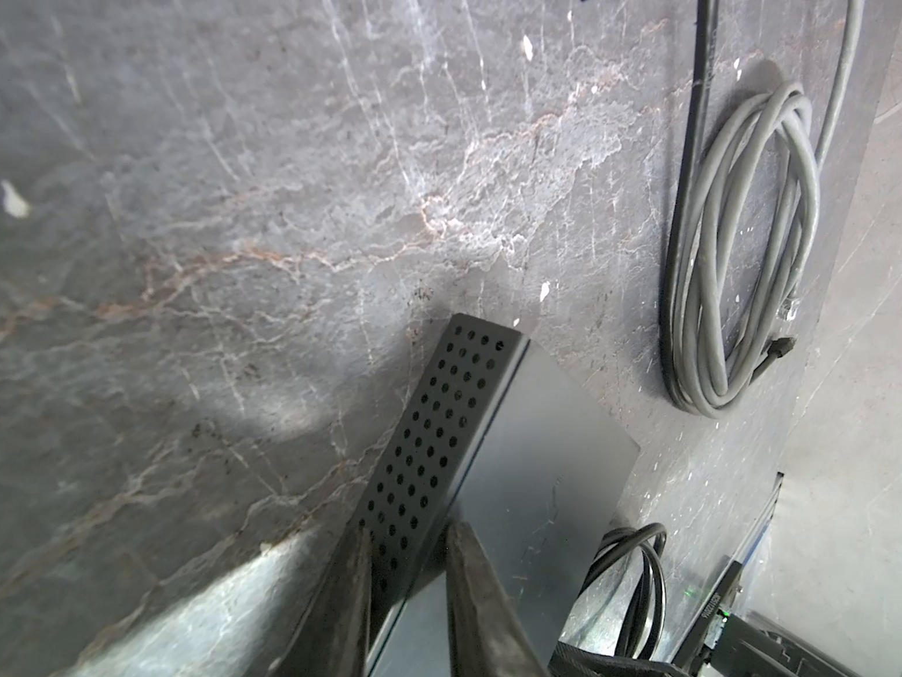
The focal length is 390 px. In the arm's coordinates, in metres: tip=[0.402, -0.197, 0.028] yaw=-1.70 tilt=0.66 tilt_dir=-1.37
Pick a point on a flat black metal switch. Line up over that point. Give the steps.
Flat black metal switch: at (433, 434)
Spot straight below the gripper: (406, 554)
Offset right in the image ≈ 0.012 m
Offset up in the image ≈ 0.023 m
Image right, in the arm's axes = (cos(yaw), sin(yaw)) = (cos(-1.70), sin(-1.70)) = (-0.129, -0.992)
Image up, in the arm's axes = (-sin(yaw), cos(yaw)) = (0.992, -0.129)
Move = offset right × image right + offset up × image up = 0.012 × (-0.129, -0.992) + 0.023 × (0.992, -0.129) = (0.021, -0.015) m
Goal = tip + move = (0.402, -0.197) + (0.021, -0.015) = (0.423, -0.212) m
Distance to move = √(0.021² + (-0.015)²) = 0.026 m
Lined up before moving (within 0.02 m)? 0.026 ≥ 0.02, so no
